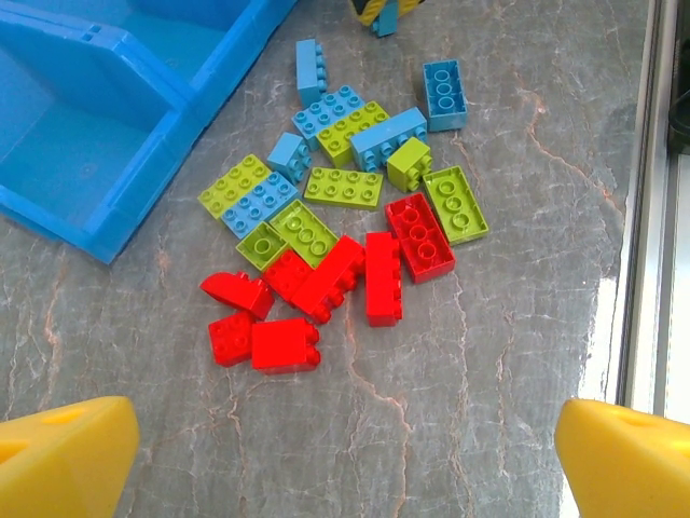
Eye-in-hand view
Can you tell me whether the red lego at (427,253) or the blue bin at (113,85) is farther from the gripper's fingertips? Answer in JSON.
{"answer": "blue bin"}
Is the small red studded plastic brick at (233,290) to the left of the fingers? Answer in JSON.
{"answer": true}
In the direction the gripper is pointing, would moving 33 centimeters leave the fingertips short of the small red studded plastic brick at (233,290)? Answer in JSON.
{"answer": false}
